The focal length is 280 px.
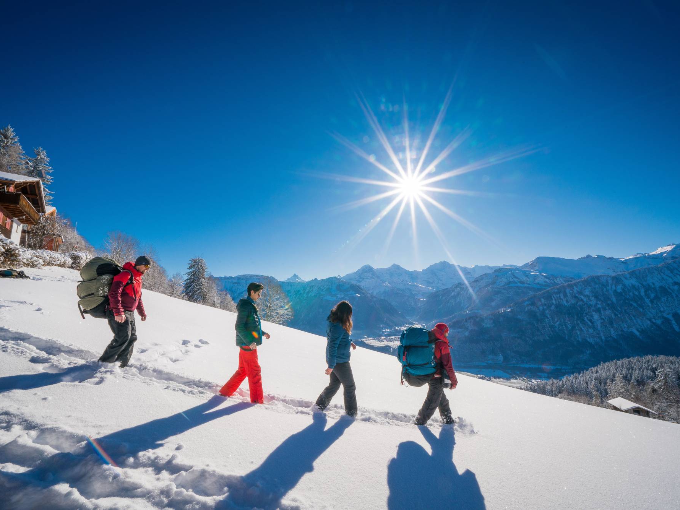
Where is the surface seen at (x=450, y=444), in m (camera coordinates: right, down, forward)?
(1.57, 2.73, 4.00)

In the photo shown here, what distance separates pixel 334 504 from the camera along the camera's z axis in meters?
2.50

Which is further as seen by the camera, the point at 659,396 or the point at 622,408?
the point at 659,396

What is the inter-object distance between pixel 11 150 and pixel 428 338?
57.4 metres

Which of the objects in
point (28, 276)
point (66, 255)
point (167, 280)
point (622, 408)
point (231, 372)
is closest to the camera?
point (231, 372)

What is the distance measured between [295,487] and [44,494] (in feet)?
6.28

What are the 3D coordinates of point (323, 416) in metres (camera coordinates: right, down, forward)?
(-0.28, 2.56, 4.36)

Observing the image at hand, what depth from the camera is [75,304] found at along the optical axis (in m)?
8.93

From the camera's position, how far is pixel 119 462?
2.49 metres

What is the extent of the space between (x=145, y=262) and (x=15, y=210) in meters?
31.7

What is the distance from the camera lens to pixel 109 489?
2.16 meters

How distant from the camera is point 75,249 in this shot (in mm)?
36068

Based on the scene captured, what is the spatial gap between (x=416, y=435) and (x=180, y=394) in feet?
12.2

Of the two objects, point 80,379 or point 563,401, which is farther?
point 563,401

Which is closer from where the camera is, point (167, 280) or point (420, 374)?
point (420, 374)

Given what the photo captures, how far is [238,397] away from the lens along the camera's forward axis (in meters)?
4.72

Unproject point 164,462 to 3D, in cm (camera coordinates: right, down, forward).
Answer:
(-169, 199, 258)

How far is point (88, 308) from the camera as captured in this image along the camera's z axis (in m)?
4.78

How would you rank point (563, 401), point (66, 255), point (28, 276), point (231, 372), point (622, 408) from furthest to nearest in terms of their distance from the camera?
1. point (622, 408)
2. point (66, 255)
3. point (28, 276)
4. point (563, 401)
5. point (231, 372)

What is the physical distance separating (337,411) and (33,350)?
18.4 ft

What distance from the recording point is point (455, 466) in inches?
134

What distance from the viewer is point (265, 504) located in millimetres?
2358

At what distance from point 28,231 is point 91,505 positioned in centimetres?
4164
